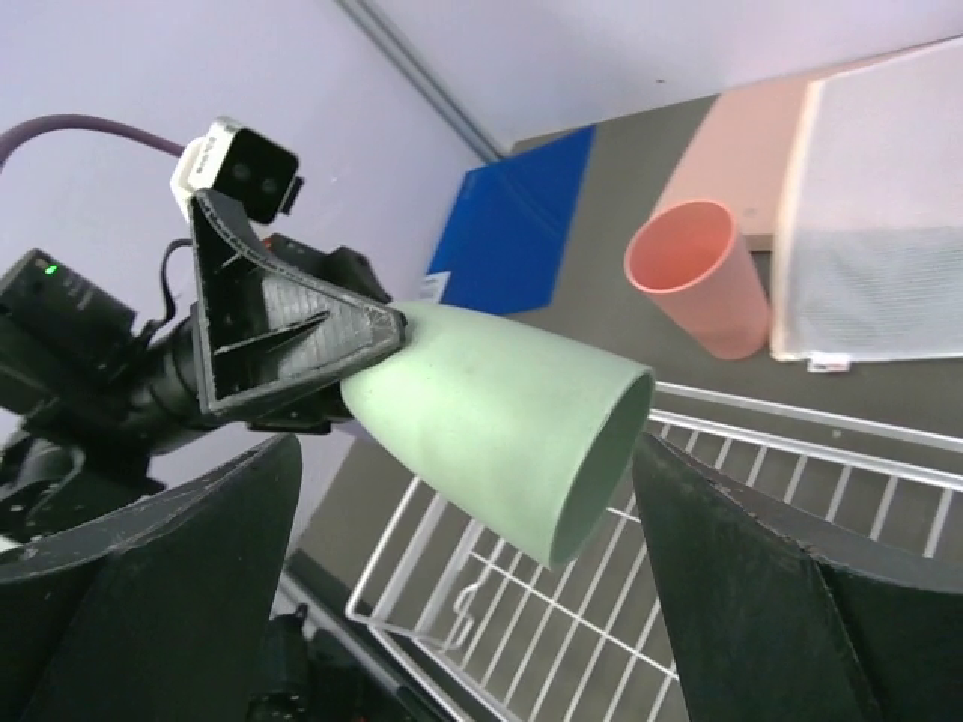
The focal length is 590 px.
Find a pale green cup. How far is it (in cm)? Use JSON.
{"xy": [519, 420], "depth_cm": 18.3}
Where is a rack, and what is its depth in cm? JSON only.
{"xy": [560, 646], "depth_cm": 47.7}
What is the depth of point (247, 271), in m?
0.24
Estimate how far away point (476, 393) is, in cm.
19.2
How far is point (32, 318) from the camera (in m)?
0.26
